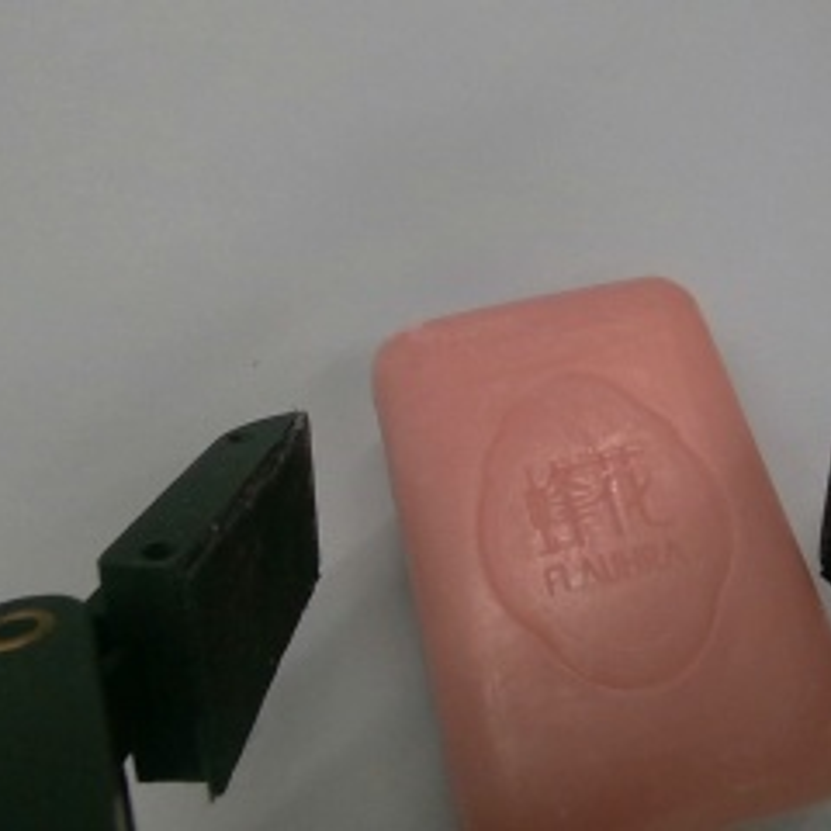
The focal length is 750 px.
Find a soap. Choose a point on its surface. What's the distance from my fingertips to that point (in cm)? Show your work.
Where the fingertips would meet: pixel (556, 465), depth ≈ 11.4 cm
Soap: pixel (614, 555), depth ≈ 9.7 cm
Ahead = object depth - fingertip depth = 9.7 - 11.4 = -1.7 cm
Right of the fingertips ≈ 0.6 cm
Down from the fingertips ≈ 1.1 cm
Total distance = √(ahead² + right² + down²) = √((-1.7)² + 0.6² + 1.1²) = 2.1 cm
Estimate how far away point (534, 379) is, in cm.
10.8
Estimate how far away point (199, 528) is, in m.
0.07
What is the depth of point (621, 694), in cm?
9.1
